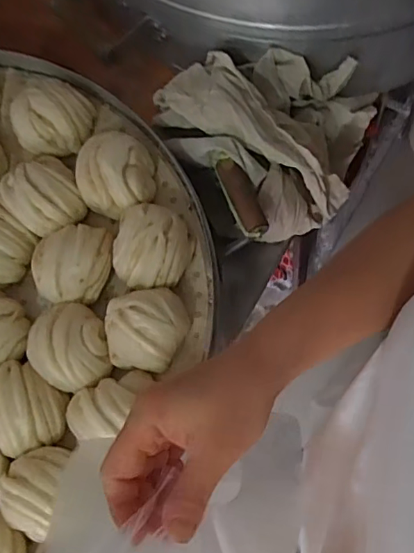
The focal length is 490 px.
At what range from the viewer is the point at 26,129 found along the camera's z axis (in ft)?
2.195

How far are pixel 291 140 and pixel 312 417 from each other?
1.124ft

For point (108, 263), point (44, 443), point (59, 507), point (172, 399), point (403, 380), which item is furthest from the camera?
point (108, 263)

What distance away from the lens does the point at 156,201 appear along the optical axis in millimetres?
664

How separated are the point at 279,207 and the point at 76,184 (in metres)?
0.247

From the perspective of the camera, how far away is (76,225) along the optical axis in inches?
25.12

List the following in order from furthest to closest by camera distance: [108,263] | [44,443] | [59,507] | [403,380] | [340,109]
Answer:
[340,109] → [108,263] → [44,443] → [59,507] → [403,380]

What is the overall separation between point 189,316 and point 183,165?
21.1 cm

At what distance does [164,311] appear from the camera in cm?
54.9

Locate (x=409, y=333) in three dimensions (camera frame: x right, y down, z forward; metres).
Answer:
(0.107, 0.030, 0.241)

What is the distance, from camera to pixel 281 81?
0.668m

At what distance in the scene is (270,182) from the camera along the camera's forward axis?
2.085 ft

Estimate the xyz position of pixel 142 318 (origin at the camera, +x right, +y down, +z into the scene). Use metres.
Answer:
(-0.067, 0.050, 0.541)

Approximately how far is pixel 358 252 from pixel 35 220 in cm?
41.5

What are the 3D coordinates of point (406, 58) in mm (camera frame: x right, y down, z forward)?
(269, -282, 669)

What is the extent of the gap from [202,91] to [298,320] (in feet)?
1.354

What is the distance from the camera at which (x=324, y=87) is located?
668mm

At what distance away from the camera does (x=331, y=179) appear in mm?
626

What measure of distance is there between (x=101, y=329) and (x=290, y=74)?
398mm

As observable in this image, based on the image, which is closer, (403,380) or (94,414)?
(403,380)

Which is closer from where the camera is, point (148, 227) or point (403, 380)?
point (403, 380)

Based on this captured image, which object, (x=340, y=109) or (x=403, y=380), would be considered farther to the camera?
(x=340, y=109)

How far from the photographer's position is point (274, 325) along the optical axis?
0.315 meters
